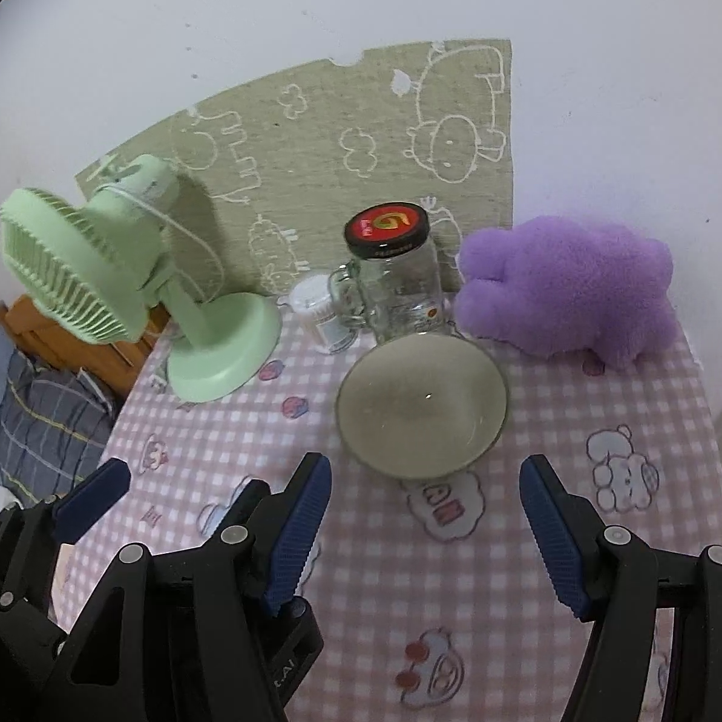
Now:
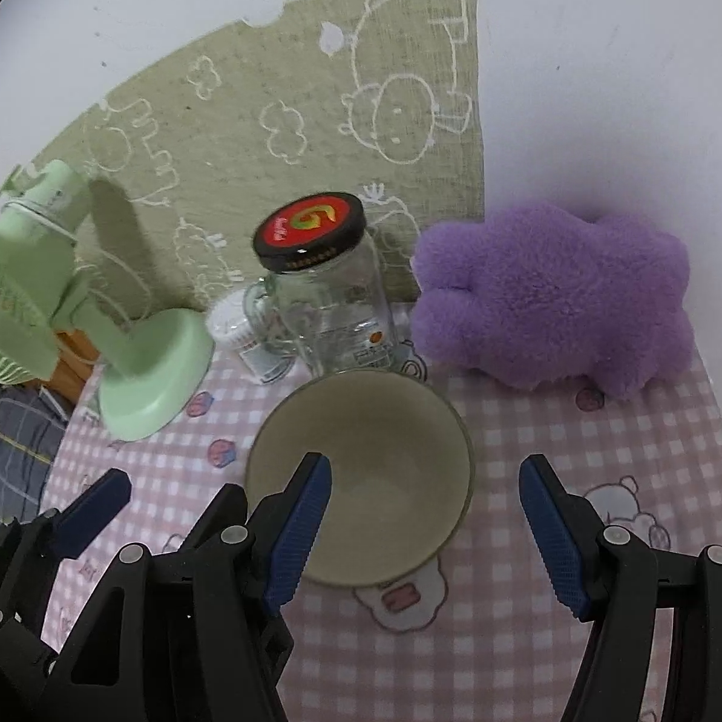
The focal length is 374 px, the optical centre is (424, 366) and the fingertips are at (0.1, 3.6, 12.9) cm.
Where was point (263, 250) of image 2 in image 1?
[354, 241]
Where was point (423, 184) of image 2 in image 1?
[466, 199]
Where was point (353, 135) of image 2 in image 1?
[414, 158]
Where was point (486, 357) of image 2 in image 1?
[513, 332]
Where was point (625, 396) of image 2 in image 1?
[621, 364]
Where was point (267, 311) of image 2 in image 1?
[346, 290]
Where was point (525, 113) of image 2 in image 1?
[544, 147]
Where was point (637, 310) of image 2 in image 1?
[627, 297]
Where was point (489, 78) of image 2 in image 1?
[518, 121]
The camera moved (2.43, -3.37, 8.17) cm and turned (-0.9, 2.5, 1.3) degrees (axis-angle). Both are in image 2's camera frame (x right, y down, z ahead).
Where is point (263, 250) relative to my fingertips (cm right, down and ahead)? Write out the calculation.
In image 1: (354, 241)
Lens distortion: too large to triangulate
Depth ≈ 19.3 cm
Right of the camera ≈ -9.2 cm
Down from the camera ≈ -6.7 cm
From the fingertips = (right, down, depth) − fingertips = (-9.2, -6.7, 19.3) − (0.1, 3.6, 12.9) = (-9.3, -10.3, 6.4) cm
Would closing now pinch that exact spot? no
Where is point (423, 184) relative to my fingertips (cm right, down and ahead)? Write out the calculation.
In image 1: (466, 199)
Lens distortion: too large to triangulate
Depth ≈ 26.3 cm
Right of the camera ≈ -0.1 cm
Down from the camera ≈ -14.0 cm
From the fingertips = (right, down, depth) − fingertips = (-0.1, -14.0, 26.3) − (0.1, 3.6, 12.9) = (-0.2, -17.6, 13.4) cm
Would closing now pinch that exact spot? no
